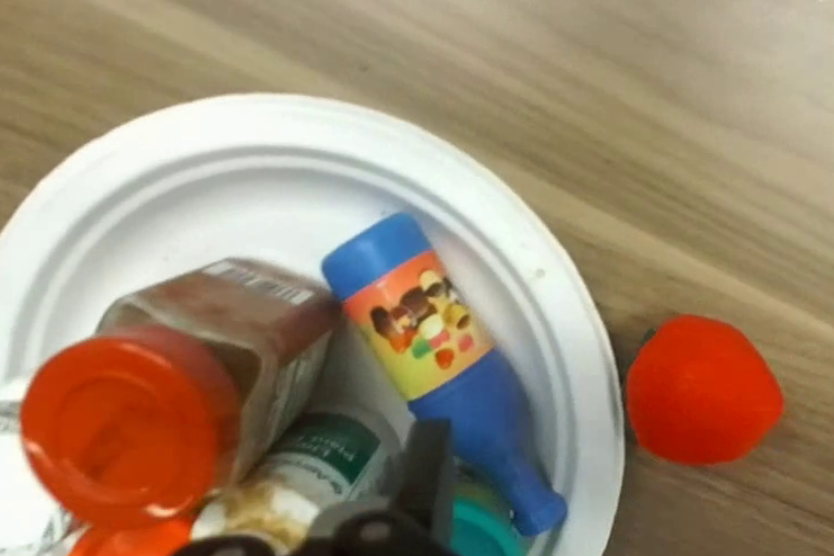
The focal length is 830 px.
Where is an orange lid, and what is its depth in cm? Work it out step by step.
Location: (128, 406)
Endpoints: (102, 335), (163, 518)
Span in the image = sqrt((163 - 102)**2 + (518 - 335)**2) = 193 px
True span ~ 4.2 cm
Distance from the camera = focal length * true span / span in the image = 830 * 4.2 / 193 = 18.1 cm
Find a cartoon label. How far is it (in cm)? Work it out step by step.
Location: (429, 339)
Endpoints: (386, 276), (453, 377)
Span in the image = sqrt((453 - 386)**2 + (377 - 276)**2) = 121 px
True span ~ 3.6 cm
Distance from the camera = focal length * true span / span in the image = 830 * 3.6 / 121 = 24.7 cm
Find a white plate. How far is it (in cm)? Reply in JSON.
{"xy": [259, 173], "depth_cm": 26.0}
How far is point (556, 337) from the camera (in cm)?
25.8
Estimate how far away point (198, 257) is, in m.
0.276
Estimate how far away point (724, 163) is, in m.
0.263
